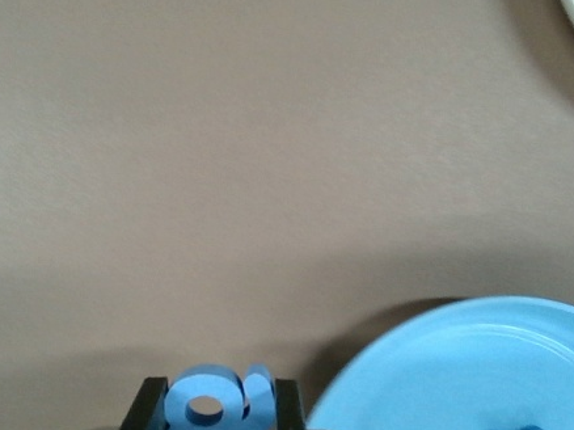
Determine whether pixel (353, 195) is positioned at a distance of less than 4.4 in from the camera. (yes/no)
no
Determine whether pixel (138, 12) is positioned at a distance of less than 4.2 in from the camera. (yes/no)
no
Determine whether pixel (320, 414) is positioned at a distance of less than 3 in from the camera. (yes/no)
no
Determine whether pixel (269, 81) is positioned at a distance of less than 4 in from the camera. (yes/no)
no
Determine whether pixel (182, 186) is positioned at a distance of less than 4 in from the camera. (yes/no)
no
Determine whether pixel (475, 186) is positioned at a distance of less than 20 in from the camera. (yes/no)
yes
